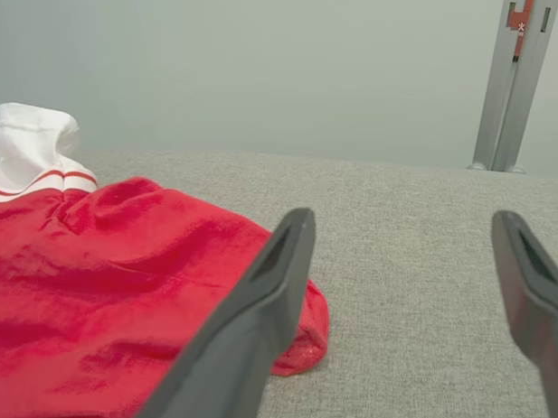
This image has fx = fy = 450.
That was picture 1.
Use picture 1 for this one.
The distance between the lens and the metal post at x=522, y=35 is 59.2 centimetres.
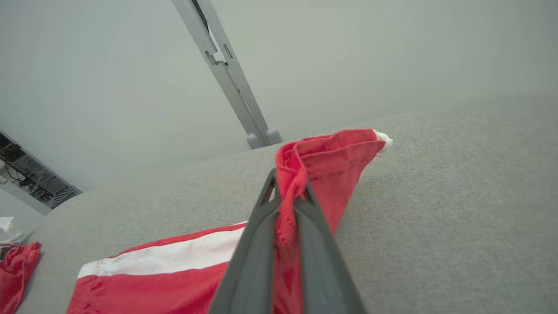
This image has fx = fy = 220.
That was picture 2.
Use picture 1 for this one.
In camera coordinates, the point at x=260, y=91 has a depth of 72.9 centimetres.
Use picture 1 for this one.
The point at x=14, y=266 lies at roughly 23.8 centimetres from the camera.
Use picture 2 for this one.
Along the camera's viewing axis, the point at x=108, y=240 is 31.6 centimetres out.
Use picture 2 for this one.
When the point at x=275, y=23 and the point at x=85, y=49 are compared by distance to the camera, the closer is the point at x=275, y=23.
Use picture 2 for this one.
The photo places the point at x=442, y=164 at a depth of 22.5 centimetres.
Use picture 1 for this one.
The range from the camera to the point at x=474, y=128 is 67.8 centimetres.
